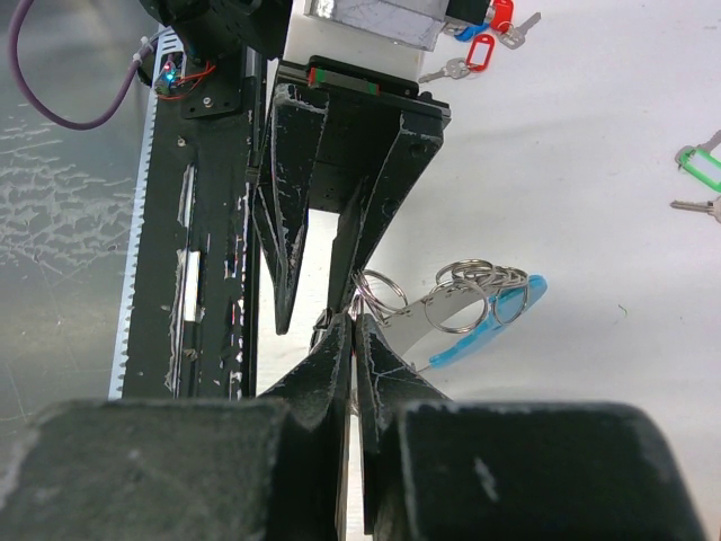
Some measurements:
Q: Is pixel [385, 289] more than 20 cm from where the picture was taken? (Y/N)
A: Y
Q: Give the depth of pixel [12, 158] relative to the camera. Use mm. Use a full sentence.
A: The z-distance from the camera to pixel [12, 158] is 511 mm.
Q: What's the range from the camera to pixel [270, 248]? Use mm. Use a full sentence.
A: Measured from the camera, pixel [270, 248] is 242 mm away.
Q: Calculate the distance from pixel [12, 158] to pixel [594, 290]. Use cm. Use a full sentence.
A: Pixel [12, 158] and pixel [594, 290] are 63.6 cm apart.
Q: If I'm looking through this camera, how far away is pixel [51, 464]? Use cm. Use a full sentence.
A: Pixel [51, 464] appears at a camera distance of 3.2 cm.
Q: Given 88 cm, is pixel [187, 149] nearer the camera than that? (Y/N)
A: Y
